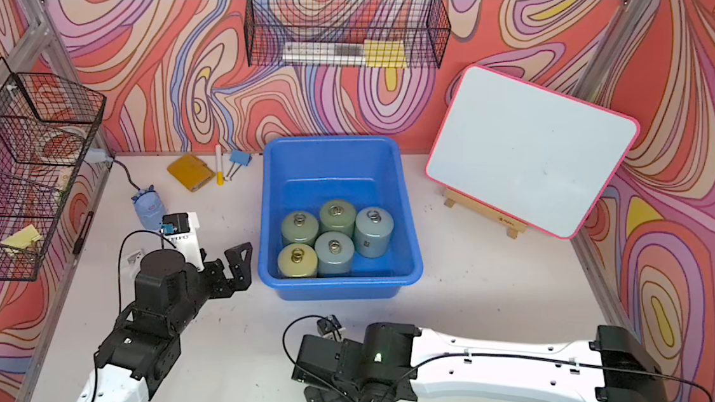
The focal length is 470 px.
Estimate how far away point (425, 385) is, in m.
0.49
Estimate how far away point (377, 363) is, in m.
0.51
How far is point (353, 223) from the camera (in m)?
0.98
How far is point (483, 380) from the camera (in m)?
0.46
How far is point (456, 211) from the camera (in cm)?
110.6
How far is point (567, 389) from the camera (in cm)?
44.0
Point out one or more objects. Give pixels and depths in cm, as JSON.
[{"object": "blue-grey tea canister", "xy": [334, 251], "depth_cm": 92.7}, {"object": "small blue clip", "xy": [238, 157], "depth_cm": 121.4}, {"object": "wooden whiteboard stand", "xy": [452, 198], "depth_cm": 108.0}, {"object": "yellow sticky note pad", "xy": [192, 173], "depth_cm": 117.5}, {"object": "pink framed whiteboard", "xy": [545, 169], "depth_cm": 97.0}, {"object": "blue plastic basket", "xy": [299, 174], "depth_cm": 114.8}]
